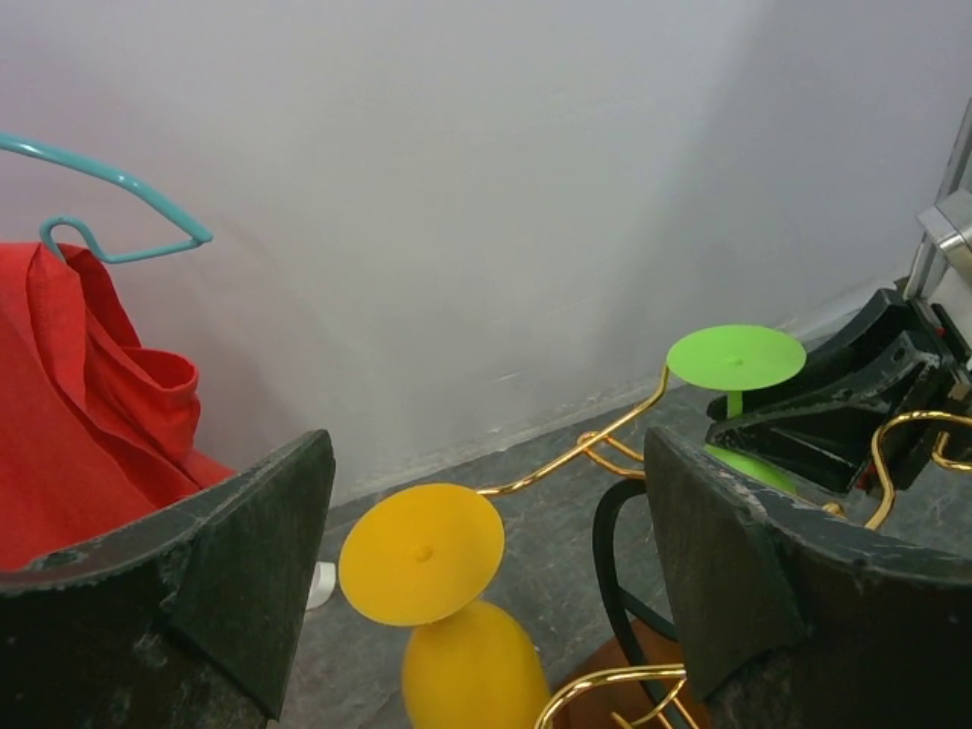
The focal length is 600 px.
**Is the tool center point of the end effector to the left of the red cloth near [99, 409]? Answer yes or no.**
No.

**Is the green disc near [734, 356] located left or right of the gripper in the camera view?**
right

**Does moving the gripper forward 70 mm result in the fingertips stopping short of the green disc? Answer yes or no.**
Yes.

